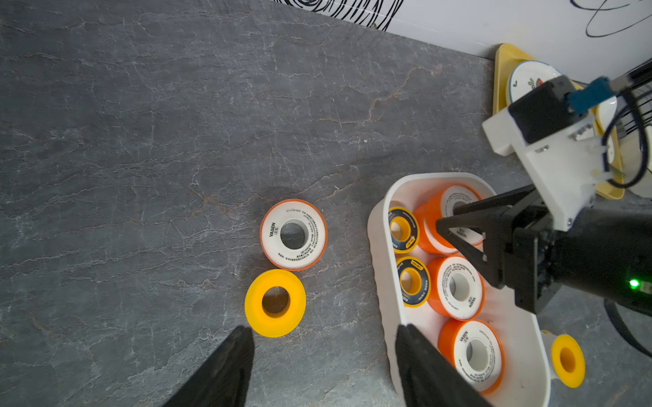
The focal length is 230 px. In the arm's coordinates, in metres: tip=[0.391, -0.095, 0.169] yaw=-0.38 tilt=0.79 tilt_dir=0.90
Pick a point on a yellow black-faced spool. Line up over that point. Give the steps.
Yellow black-faced spool: at (404, 226)
Spot straight below the gripper: (281, 298)
Offset right in the picture ≈ 0.147 m
Offset up in the picture ≈ 0.078 m
Picture right, in the arm's axes = (cos(yaw), sin(yaw)) = (cos(-0.38), sin(-0.38)) = (0.929, -0.371)
Picture up, in the arm's axes = (-sin(yaw), cos(yaw)) = (0.371, 0.929)
Move = offset right × picture right + offset up × picture up = 0.147 × (0.929, -0.371) + 0.078 × (0.371, 0.929) = (0.166, 0.018) m
Target = tip + move = (0.391, -0.095) + (0.166, 0.018) = (0.557, -0.077) m
Distance to move = √(0.166² + 0.018²) = 0.167 m
Already lined up (within 0.02 m)? 0.167 ≥ 0.02, so no
